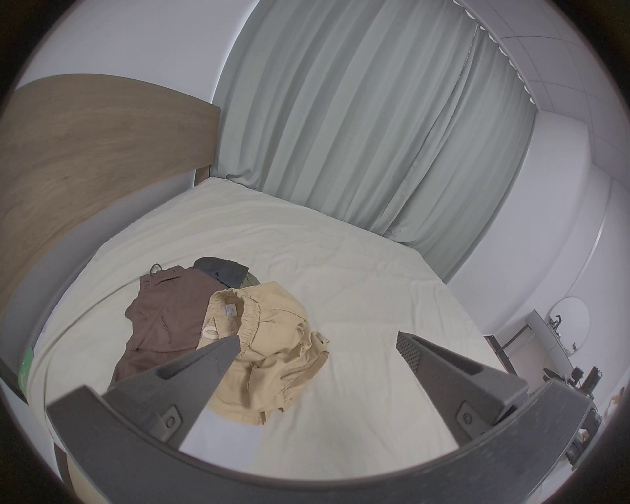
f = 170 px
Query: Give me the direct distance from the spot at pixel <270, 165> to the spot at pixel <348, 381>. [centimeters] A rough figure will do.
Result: 124 cm
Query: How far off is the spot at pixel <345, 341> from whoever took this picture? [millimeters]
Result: 447 mm
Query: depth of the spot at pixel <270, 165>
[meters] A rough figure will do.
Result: 1.09 m
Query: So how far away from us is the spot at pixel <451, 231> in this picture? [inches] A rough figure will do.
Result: 58 in
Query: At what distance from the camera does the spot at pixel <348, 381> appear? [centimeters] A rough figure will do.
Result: 35 cm
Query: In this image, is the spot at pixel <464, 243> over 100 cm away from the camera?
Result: yes
